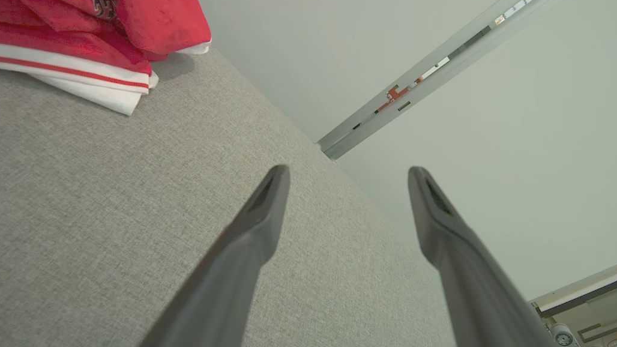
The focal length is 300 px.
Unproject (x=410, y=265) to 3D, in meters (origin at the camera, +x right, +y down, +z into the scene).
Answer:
(0.194, 0.174, 0.547)

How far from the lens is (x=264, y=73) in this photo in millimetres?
707

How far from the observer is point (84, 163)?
190 mm

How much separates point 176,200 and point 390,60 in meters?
0.582

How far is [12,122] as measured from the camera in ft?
0.561

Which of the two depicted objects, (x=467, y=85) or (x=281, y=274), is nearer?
(x=281, y=274)

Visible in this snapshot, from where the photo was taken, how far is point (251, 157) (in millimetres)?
316

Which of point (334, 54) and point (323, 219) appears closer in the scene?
point (323, 219)

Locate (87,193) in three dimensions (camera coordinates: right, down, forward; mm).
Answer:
(-132, 12, 184)

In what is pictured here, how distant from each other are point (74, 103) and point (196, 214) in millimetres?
110

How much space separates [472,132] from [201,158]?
2.244 feet

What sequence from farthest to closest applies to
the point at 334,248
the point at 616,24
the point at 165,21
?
1. the point at 616,24
2. the point at 334,248
3. the point at 165,21

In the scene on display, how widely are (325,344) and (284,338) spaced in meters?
0.049

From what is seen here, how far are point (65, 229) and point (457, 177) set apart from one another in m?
0.826

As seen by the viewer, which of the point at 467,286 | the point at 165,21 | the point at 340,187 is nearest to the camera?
the point at 467,286

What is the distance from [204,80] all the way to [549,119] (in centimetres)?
79.2

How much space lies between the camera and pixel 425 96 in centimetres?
68.1

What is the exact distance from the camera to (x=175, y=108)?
271 mm

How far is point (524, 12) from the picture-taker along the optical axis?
0.559 meters

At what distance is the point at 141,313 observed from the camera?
0.576ft

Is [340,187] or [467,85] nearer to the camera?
[340,187]

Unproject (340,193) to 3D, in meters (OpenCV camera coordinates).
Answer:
(0.049, 0.030, 0.453)

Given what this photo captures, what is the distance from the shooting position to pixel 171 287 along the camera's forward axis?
0.636 ft
